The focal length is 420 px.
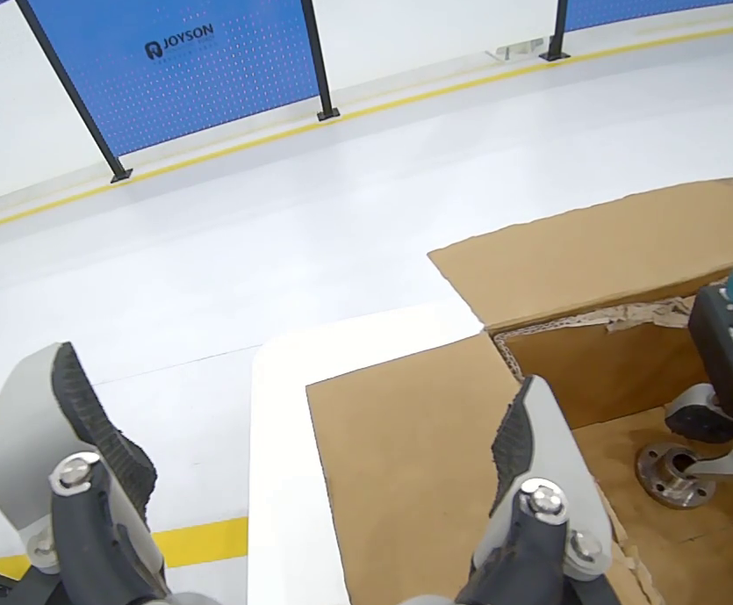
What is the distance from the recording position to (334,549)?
1.066 feet

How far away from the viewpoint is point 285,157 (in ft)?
8.198

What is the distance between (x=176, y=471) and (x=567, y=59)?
3.202m

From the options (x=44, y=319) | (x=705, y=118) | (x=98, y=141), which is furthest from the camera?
(x=98, y=141)

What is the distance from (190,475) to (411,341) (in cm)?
93.8

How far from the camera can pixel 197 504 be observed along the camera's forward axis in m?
1.041

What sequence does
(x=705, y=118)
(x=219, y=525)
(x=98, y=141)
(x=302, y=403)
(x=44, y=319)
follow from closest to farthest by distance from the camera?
(x=302, y=403) < (x=219, y=525) < (x=44, y=319) < (x=705, y=118) < (x=98, y=141)

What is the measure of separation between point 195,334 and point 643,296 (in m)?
1.471

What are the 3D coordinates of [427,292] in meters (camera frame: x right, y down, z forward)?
(0.209, -0.031, 1.532)

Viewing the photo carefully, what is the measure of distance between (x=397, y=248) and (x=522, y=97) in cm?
144.9

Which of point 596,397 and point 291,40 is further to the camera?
point 291,40

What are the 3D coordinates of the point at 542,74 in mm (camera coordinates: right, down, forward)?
(1031, -1339, 2765)

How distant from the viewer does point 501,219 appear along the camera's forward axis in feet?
5.847

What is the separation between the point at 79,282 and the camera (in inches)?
74.34

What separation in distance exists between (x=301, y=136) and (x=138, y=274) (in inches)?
53.88

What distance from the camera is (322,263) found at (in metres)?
1.729

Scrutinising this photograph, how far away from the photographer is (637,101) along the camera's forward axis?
93.28 inches

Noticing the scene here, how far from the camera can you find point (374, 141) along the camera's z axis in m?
2.452

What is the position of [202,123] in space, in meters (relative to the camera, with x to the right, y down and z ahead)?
(-1.050, -1.157, 2.716)

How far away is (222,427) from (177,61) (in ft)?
7.532

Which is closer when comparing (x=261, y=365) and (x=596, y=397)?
(x=596, y=397)

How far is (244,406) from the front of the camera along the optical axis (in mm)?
1256

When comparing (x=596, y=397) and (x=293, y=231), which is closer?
(x=596, y=397)
